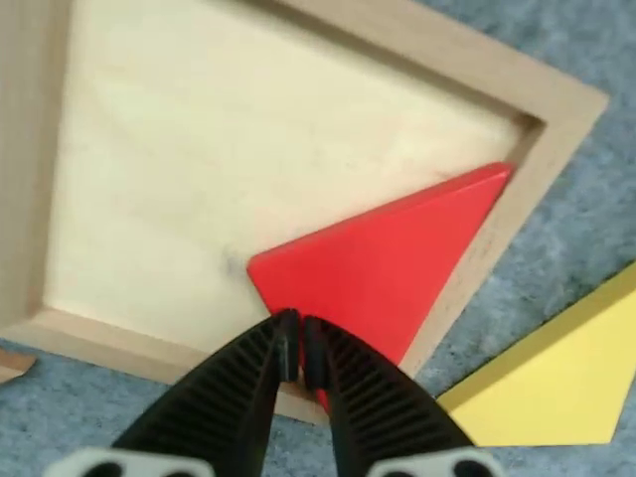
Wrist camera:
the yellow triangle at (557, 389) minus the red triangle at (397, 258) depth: 26 mm
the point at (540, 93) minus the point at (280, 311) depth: -25 mm
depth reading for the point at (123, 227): 116 mm
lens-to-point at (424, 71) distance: 92 mm
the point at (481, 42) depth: 87 mm
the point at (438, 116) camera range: 100 mm
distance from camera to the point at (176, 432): 81 mm
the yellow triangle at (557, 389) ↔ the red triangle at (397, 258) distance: 70 mm
